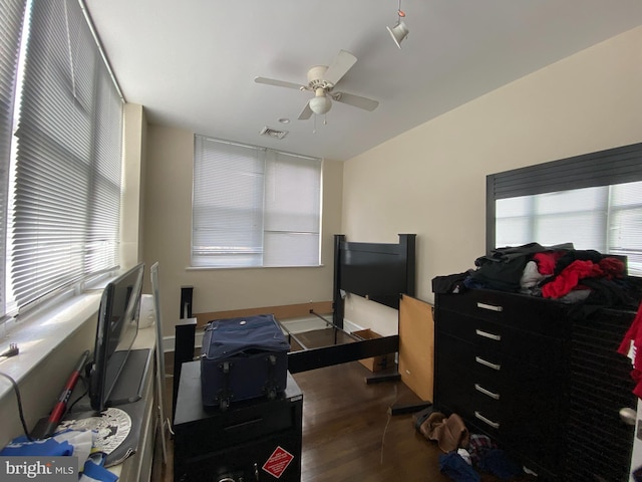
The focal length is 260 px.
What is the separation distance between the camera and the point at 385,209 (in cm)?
336

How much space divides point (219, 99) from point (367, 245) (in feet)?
7.65

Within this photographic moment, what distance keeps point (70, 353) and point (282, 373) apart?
3.08ft

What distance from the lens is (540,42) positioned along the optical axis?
1614mm

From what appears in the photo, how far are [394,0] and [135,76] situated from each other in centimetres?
200

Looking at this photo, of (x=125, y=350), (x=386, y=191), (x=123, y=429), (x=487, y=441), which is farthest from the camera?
(x=386, y=191)

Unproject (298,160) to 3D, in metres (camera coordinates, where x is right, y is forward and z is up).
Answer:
(-0.34, 3.95, 1.23)

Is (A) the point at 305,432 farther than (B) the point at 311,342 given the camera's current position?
No

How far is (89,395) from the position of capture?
3.16 feet

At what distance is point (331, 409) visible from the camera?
2.16 meters

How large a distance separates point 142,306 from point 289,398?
1.58 metres

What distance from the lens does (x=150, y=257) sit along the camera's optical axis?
3.11 meters

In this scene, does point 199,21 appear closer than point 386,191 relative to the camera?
Yes

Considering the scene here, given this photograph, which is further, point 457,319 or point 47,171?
point 457,319

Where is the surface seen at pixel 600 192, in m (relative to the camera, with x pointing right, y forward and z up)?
(1.72, 1.59, 0.30)

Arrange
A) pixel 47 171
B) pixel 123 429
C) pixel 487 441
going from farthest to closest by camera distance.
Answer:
pixel 487 441
pixel 47 171
pixel 123 429

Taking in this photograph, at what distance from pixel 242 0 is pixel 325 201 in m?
2.88

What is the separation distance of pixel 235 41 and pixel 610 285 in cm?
253

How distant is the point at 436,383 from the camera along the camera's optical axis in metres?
2.05

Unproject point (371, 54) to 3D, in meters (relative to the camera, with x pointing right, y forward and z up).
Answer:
(0.35, 1.77, 1.27)

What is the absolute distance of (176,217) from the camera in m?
3.21

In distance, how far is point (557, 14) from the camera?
55.8 inches

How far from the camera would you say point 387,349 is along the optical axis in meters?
2.66
